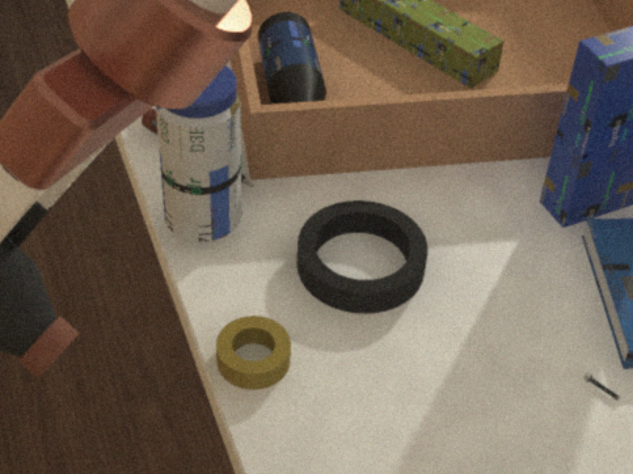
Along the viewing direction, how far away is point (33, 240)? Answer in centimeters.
189.6 centimetres.
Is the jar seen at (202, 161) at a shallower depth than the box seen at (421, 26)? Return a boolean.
True
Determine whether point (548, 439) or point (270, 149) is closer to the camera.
Point (548, 439).
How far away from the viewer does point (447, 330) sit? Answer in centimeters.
87.4 centimetres.
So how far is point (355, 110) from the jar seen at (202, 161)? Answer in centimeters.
15.7 centimetres.
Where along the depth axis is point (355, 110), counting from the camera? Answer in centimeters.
95.0 centimetres.
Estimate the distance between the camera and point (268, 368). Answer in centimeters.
81.6 centimetres.
